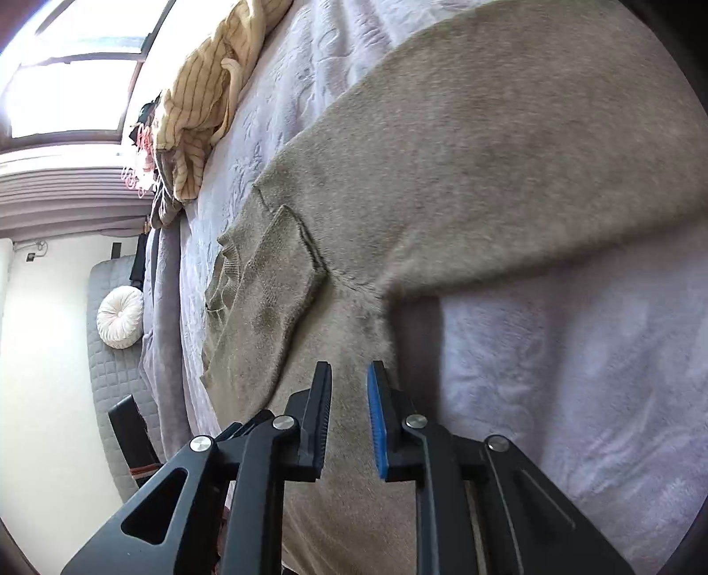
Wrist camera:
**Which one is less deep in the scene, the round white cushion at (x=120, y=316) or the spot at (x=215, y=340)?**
The spot at (x=215, y=340).

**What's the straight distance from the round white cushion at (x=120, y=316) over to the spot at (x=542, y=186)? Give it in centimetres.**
Approx. 170.2 centimetres.

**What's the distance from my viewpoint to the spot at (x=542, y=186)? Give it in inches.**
Approx. 2.8 inches.

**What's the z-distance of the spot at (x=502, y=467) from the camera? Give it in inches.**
Approx. 2.2 inches.

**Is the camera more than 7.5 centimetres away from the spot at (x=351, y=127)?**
Yep.

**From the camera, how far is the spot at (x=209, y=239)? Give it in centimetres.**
Approx. 37.1 centimetres.

